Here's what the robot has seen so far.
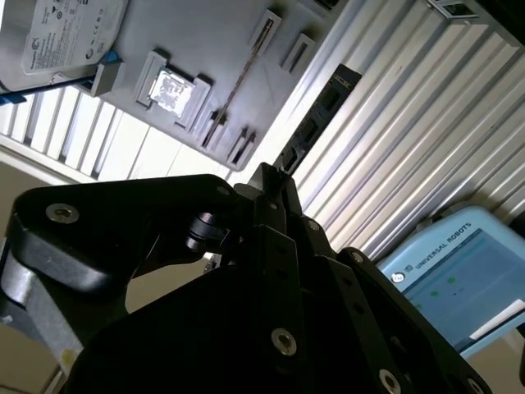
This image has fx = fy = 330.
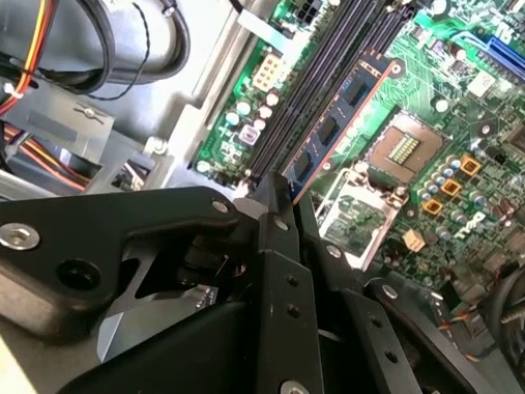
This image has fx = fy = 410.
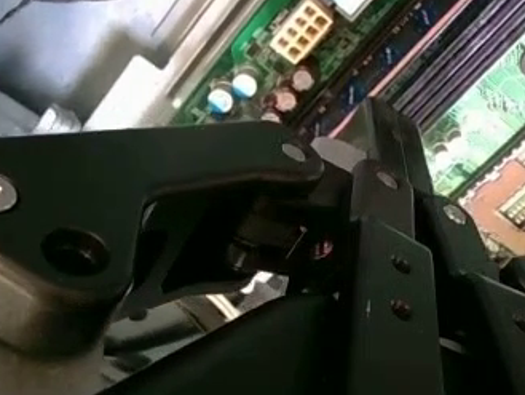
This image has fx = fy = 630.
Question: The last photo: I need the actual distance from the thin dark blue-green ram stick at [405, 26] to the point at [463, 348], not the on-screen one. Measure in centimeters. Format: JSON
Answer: {"value_cm": 10.9}

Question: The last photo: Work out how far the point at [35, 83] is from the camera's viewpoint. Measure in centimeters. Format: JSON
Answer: {"value_cm": 23.4}

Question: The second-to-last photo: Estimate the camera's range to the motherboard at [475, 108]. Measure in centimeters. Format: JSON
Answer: {"value_cm": 26.0}

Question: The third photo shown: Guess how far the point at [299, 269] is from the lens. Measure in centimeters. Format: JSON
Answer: {"value_cm": 11.3}

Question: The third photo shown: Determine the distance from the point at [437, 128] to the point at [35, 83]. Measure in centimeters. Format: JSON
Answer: {"value_cm": 14.2}

